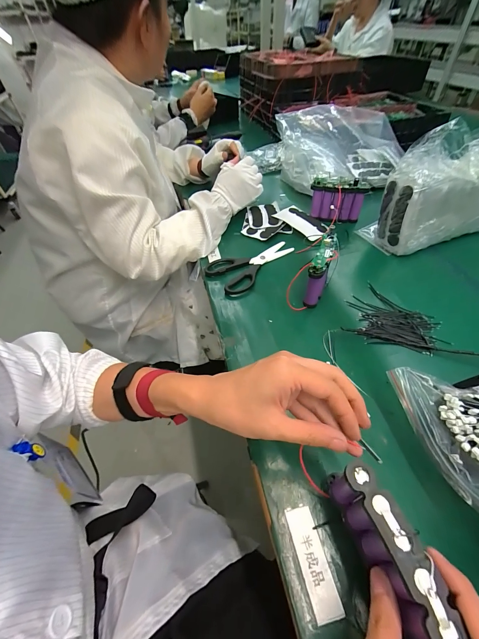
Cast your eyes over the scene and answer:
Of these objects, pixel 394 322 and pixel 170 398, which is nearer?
pixel 170 398

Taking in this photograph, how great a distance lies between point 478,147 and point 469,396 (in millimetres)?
486

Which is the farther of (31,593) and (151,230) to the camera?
(151,230)

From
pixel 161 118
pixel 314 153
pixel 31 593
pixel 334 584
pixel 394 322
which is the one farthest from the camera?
pixel 161 118

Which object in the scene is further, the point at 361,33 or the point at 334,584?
the point at 361,33

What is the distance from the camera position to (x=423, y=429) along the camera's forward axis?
0.278m

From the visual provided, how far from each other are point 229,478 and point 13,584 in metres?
0.894

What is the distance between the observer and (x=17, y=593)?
0.203 m

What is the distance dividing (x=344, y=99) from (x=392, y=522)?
132.2 centimetres

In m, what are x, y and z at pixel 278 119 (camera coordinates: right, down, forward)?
(0.112, -0.576, 0.769)

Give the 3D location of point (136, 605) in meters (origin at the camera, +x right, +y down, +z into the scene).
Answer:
(-0.123, 0.344, 0.320)

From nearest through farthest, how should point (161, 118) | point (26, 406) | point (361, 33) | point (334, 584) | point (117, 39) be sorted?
point (334, 584)
point (26, 406)
point (117, 39)
point (161, 118)
point (361, 33)

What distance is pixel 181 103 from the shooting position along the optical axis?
51.84 inches

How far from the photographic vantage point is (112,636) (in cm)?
29.8

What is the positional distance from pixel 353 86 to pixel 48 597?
1481mm

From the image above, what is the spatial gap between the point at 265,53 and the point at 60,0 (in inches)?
48.63

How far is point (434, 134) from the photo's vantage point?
0.419 m

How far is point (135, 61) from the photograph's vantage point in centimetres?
54.1

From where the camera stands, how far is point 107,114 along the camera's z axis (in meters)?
0.437

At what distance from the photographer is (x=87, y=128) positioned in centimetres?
42.9

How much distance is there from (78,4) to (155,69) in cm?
15.9

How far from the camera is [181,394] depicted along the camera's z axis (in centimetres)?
25.9

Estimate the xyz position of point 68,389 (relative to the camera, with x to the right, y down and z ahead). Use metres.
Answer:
(-0.208, 0.086, 0.324)
